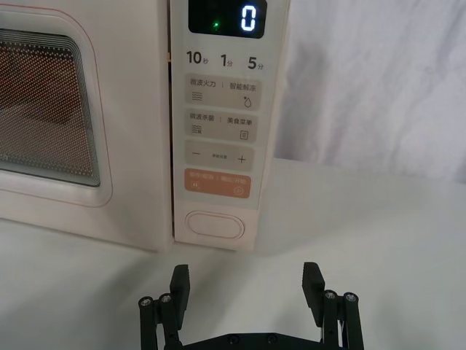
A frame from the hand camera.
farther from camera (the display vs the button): the button
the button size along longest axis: 57 millimetres
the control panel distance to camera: 231 millimetres
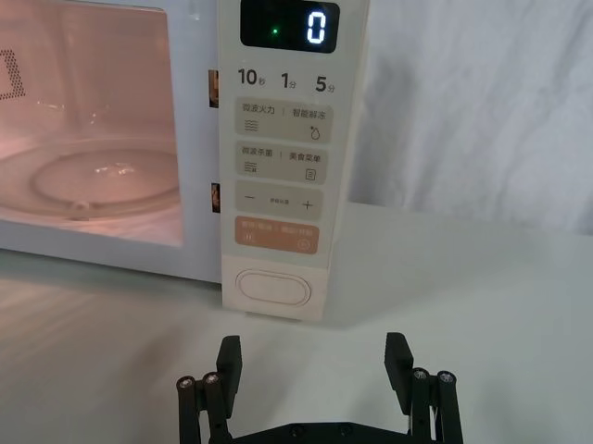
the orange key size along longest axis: 58 millimetres
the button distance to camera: 278 millimetres
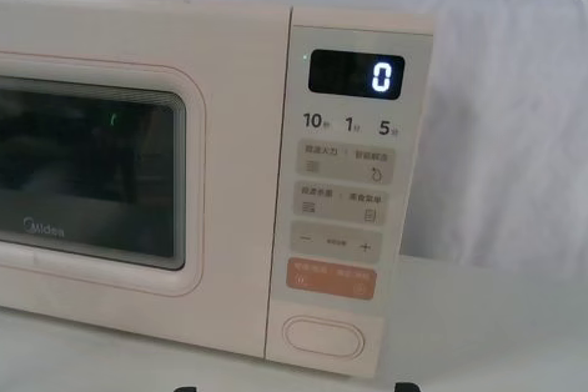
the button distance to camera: 345 millimetres
